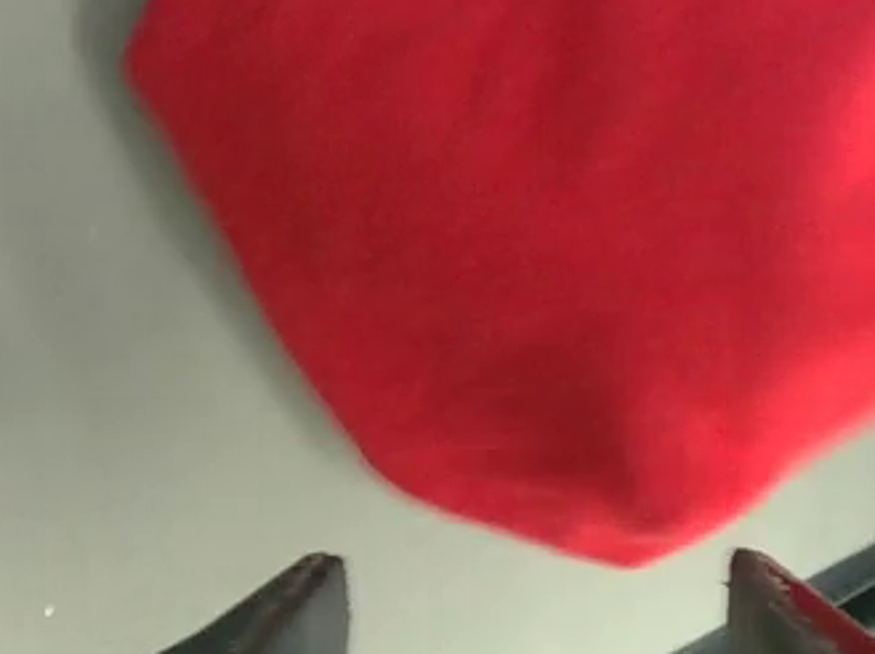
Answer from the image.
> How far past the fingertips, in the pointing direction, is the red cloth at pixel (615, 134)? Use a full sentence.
The along-axis distance from the fingertips to the red cloth at pixel (615, 134) works out to 6.3 cm.
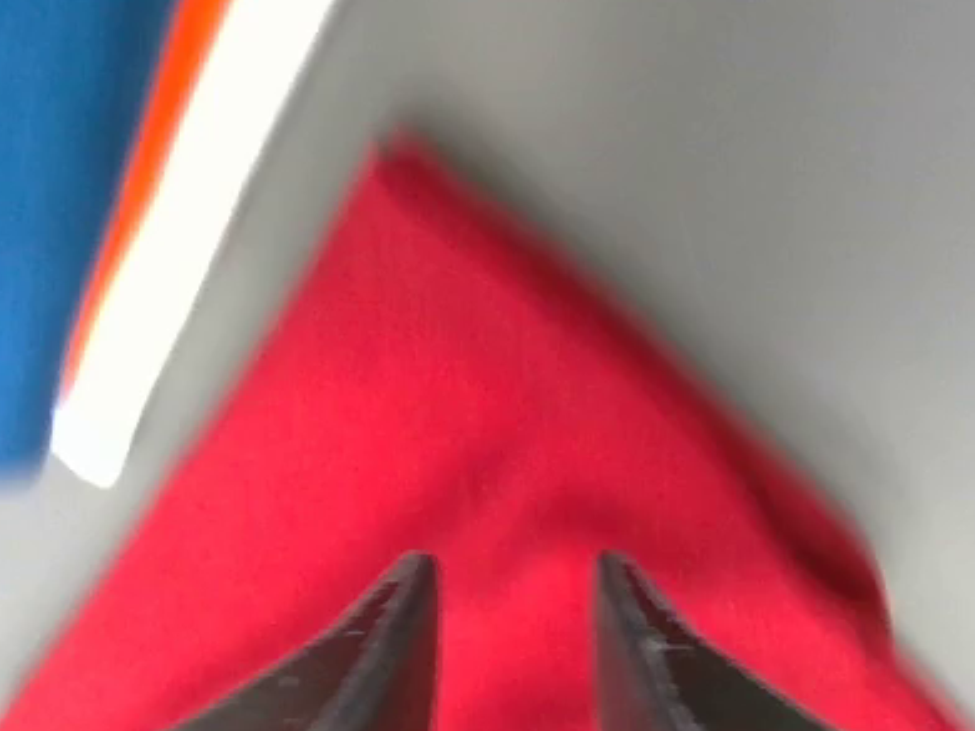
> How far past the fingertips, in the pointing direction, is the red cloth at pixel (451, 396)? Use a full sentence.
The along-axis distance from the fingertips to the red cloth at pixel (451, 396) works out to 4.4 cm.
